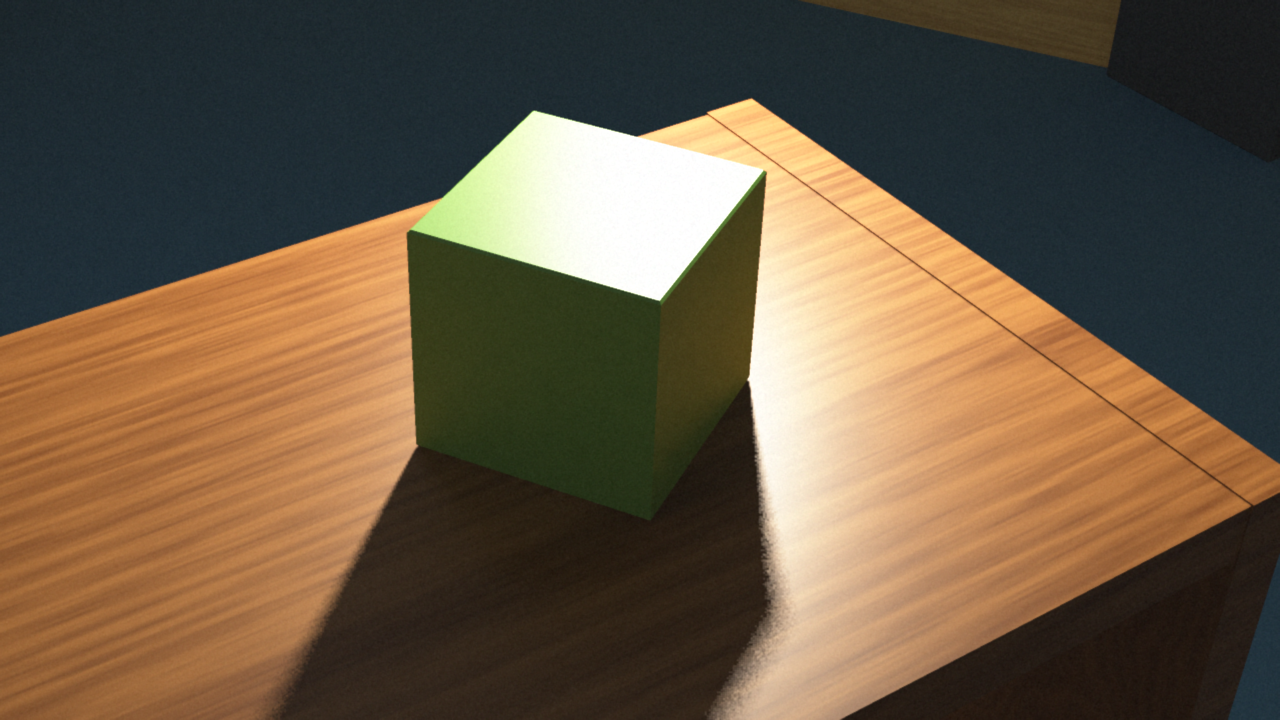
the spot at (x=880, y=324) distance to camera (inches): 18.4
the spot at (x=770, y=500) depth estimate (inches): 16.3
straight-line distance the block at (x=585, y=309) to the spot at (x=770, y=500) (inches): 2.5
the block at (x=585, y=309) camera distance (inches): 15.0
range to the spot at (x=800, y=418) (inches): 17.2
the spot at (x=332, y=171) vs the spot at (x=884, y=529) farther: spot at (x=332, y=171)
